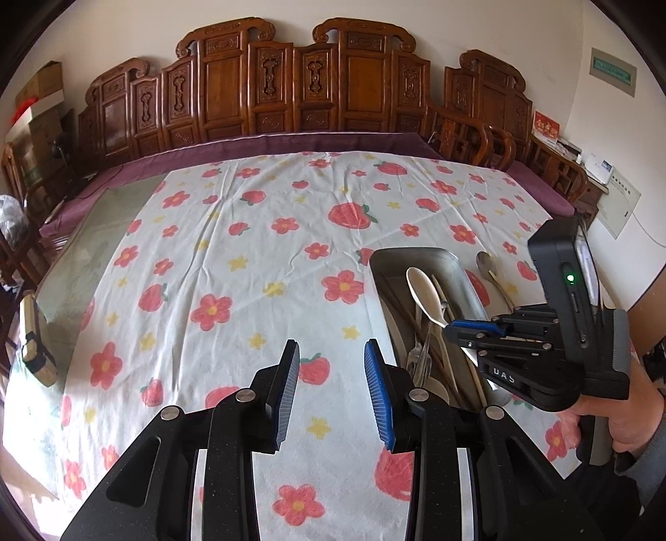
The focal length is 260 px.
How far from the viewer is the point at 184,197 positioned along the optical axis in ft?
1.547

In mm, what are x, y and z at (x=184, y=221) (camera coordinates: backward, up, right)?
(-416, 117, -280)

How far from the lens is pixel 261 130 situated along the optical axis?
42.25 inches

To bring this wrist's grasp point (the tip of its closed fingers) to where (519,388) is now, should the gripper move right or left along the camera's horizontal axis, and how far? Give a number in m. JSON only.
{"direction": "right", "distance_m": 0.119}

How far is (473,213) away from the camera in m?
0.479

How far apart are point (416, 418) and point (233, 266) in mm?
328

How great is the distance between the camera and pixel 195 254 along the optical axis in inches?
14.11

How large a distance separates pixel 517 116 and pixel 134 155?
7.601ft

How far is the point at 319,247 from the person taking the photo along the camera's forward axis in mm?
378

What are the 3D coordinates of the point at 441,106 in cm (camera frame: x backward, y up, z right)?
(-98.3, 89.3, 54.7)

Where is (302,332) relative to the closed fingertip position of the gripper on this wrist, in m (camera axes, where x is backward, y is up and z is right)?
(-0.155, -0.021, -0.034)

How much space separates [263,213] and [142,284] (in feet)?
0.788

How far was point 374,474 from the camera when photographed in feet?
0.615

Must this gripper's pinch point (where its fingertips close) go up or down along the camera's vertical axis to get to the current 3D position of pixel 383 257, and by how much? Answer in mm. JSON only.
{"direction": "up", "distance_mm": 66}

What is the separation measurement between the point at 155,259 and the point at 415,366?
411 millimetres

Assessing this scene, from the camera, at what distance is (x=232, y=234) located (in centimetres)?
39.1

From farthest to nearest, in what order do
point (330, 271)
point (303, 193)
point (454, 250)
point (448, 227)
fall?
1. point (303, 193)
2. point (448, 227)
3. point (454, 250)
4. point (330, 271)

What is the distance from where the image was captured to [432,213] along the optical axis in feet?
1.506

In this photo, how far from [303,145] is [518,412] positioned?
1.093 m

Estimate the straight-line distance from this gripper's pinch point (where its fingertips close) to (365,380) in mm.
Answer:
143

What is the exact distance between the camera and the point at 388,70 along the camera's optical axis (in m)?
0.926

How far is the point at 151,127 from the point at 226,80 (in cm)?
48.3

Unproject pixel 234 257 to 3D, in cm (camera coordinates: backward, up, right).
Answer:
(-35.8, 3.8, -14.6)

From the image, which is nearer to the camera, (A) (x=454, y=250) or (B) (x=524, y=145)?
(A) (x=454, y=250)

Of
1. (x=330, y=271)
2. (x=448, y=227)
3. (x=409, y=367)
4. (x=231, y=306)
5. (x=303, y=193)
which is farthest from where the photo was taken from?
(x=303, y=193)

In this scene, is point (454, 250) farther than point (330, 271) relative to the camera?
Yes

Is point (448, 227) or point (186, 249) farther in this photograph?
point (448, 227)
